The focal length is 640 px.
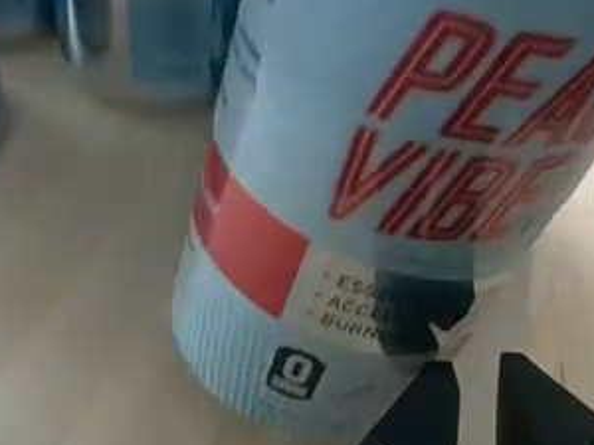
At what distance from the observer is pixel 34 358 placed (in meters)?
0.14

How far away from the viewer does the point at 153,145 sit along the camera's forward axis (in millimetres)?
184

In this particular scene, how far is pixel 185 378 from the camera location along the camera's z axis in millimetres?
139

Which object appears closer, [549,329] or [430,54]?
[430,54]

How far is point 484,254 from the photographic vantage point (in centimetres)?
8.8

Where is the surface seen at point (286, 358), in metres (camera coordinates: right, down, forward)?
(-0.001, 0.022, 0.102)

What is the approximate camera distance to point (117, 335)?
14.4cm

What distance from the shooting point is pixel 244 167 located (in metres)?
0.09

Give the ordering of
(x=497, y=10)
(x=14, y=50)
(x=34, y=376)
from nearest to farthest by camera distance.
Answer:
(x=497, y=10)
(x=34, y=376)
(x=14, y=50)

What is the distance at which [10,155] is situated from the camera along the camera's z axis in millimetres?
174

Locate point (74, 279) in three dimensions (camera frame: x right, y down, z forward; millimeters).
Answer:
(-49, 13, 152)

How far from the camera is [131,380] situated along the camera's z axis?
13.7 cm

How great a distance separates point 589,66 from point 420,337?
48mm

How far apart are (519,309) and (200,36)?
0.14m

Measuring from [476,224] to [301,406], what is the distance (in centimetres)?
4.6

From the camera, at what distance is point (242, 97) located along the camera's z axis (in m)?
0.09

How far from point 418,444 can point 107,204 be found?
0.388 feet

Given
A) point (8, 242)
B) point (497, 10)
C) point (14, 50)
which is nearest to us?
point (497, 10)

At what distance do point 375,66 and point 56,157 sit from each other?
125 millimetres

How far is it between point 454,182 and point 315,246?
0.070ft

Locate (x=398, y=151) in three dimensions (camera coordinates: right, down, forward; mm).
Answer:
(12, -8, 76)

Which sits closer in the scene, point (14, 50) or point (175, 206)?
point (175, 206)

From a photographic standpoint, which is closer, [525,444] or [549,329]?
[525,444]
